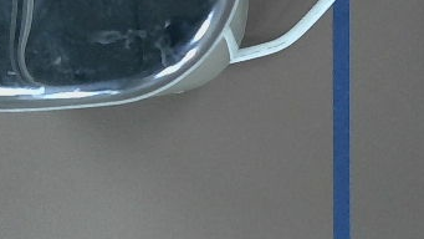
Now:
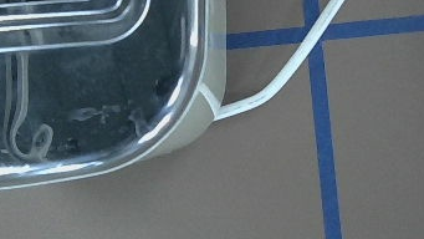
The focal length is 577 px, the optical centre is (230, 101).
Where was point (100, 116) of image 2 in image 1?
[124, 40]
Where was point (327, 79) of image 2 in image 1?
[351, 29]
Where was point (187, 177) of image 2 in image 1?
[197, 119]
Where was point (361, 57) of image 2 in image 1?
[388, 10]
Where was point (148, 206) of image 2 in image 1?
[155, 145]
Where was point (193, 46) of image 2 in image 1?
out of view
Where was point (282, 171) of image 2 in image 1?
[295, 121]
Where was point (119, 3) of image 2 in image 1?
out of view
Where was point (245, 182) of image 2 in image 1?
[256, 129]
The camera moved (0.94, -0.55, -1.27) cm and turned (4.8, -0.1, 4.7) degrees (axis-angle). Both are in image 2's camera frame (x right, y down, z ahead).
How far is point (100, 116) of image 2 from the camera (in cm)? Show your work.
Same point in image 1: (124, 40)
Lens distortion: small
Without the rotation = (124, 40) rotated by (-4.8, 0.1, -4.7) degrees = (123, 97)
Disparity in x = 123 - 100 = 23 px
Pixels from centre = 123 - 230 = -107 px
Depth = (focal length × move right - pixels from centre × move ahead) / disparity = (577 × 0.94 - (-107) × (-1.27)) / 23 = (542.38 - 135.89) / 23 = 406.49 / 23 = 17.7 cm
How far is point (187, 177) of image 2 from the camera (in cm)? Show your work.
Same point in image 1: (197, 119)
Lens distortion: small
Without the rotation = (197, 119) rotated by (-4.8, 0.1, -4.7) degrees = (201, 170)
Disparity in x = 201 - 187 = 14 px
Pixels from centre = 201 - 230 = -29 px
Depth = (focal length × move right - pixels from centre × move ahead) / disparity = (577 × 0.94 - (-29) × (-1.27)) / 14 = (542.38 - 36.83) / 14 = 505.55 / 14 = 36.1 cm
